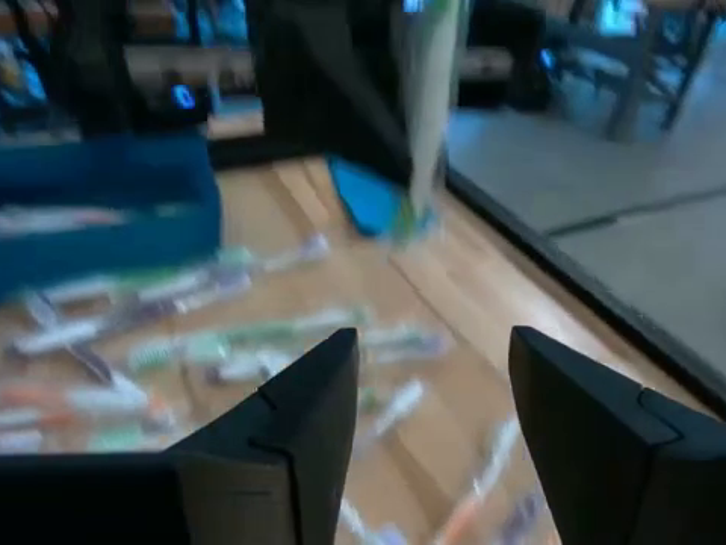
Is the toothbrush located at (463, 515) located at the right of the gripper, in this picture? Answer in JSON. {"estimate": true}
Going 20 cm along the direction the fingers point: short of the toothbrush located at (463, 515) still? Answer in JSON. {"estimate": false}
